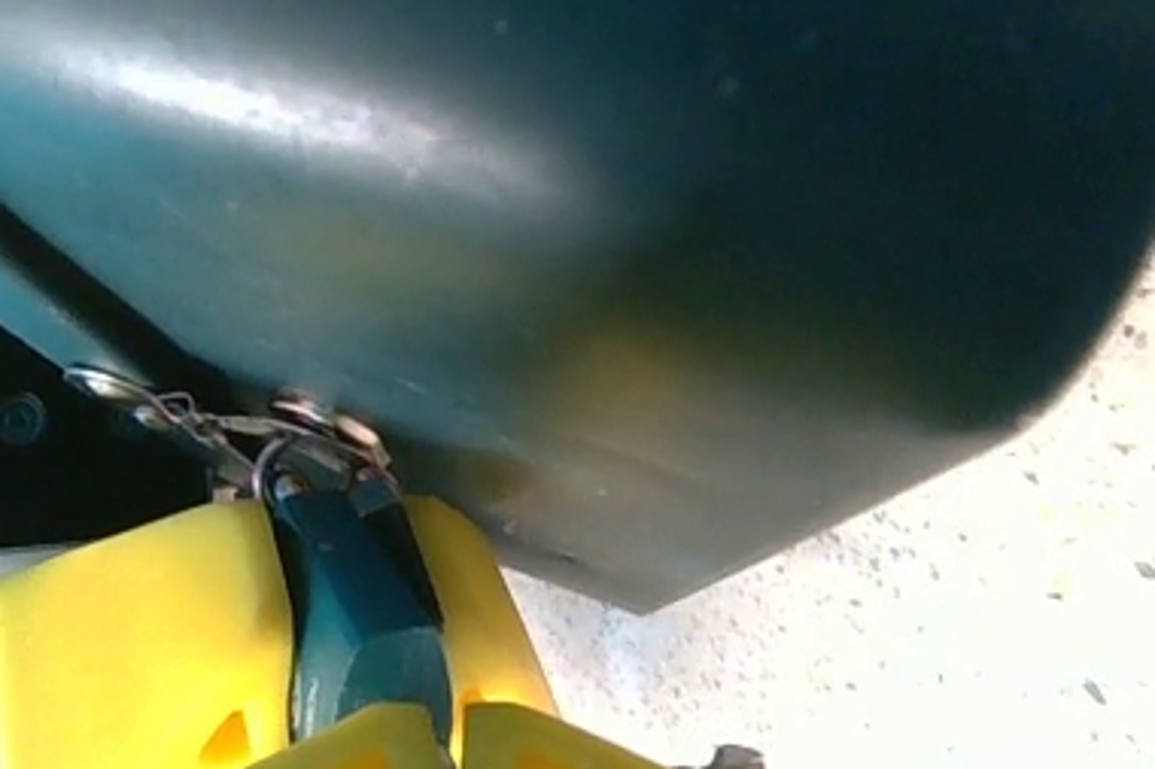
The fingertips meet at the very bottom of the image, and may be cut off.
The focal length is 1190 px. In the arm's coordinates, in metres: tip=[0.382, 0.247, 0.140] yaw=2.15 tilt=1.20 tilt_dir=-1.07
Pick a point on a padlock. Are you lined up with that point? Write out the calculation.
Padlock: at (363, 630)
Spot straight below the gripper: right of the image
Error right in the image ≈ -0.012 m
Error up in the image ≈ 0.005 m
Image right, in the arm's axes = (cos(yaw), sin(yaw)) = (cos(2.15), sin(2.15)) = (-0.547, 0.837)
Image up, in the arm's axes = (-sin(yaw), cos(yaw)) = (-0.837, -0.547)
Move = error right × image right + error up × image up = -0.012 × (-0.547, 0.837) + 0.005 × (-0.837, -0.547) = (0.002, -0.013) m
Goal = tip + move = (0.382, 0.247) + (0.002, -0.013) = (0.384, 0.234) m
Distance to move = √(0.002² + (-0.013)²) = 0.013 m
Lined up (within 0.02 m)? 0.013 < 0.02, so yes
